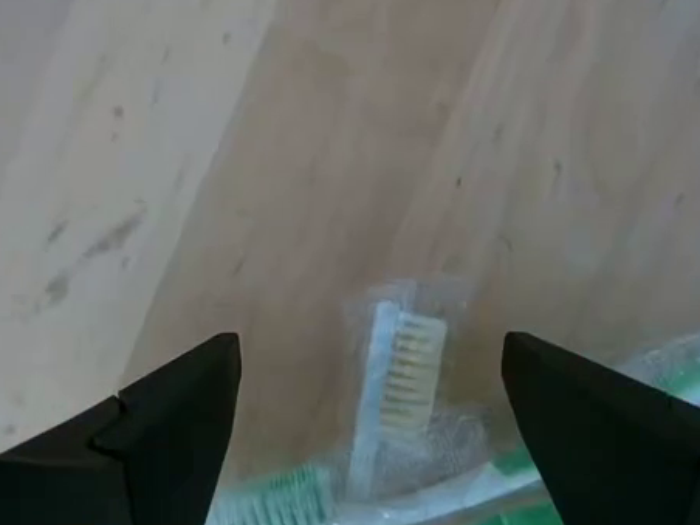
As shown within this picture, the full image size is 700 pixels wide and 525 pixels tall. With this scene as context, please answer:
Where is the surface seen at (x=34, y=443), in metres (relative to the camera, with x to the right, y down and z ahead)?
(-0.039, 0.022, 0.059)

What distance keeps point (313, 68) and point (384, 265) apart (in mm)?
49

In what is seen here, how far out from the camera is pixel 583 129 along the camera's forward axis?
117 millimetres

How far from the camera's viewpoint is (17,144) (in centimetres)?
11.6

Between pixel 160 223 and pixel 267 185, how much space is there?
27mm

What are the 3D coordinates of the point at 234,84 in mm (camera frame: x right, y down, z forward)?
(-27, -42, 116)

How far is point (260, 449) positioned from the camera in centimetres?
11.9

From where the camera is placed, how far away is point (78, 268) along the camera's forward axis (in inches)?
4.63

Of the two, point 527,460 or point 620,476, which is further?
point 527,460

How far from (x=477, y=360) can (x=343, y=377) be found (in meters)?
0.032

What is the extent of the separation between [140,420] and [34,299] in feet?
0.239

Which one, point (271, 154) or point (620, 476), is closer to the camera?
point (620, 476)

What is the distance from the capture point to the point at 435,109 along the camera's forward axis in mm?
117

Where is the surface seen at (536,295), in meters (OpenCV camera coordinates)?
(0.043, 0.008, 0.119)

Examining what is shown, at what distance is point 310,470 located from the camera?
0.389 feet

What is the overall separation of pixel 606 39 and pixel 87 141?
0.123 metres

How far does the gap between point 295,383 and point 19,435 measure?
70mm

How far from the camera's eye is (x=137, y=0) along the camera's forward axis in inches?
4.55

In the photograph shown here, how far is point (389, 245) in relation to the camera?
0.118 m

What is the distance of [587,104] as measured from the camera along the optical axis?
0.384ft
